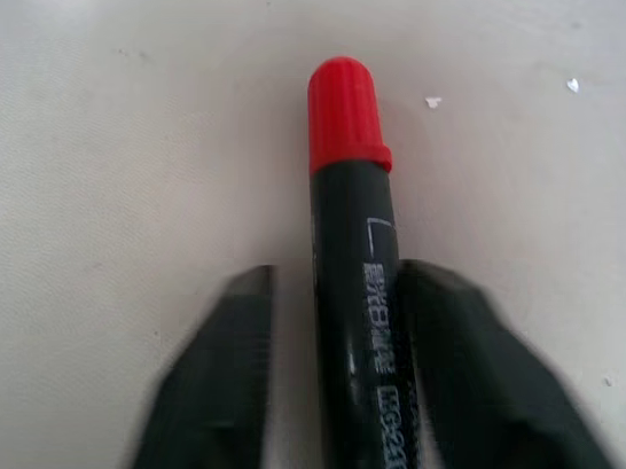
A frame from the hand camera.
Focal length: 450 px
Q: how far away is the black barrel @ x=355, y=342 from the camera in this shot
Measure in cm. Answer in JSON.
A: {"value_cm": 8.4}
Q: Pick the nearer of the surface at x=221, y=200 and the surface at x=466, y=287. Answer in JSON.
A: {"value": "surface at x=466, y=287"}
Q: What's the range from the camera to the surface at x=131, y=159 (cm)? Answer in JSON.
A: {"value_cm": 12.1}
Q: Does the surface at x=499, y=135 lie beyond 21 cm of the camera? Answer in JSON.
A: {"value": false}
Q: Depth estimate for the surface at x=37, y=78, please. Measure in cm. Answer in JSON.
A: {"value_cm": 13.4}
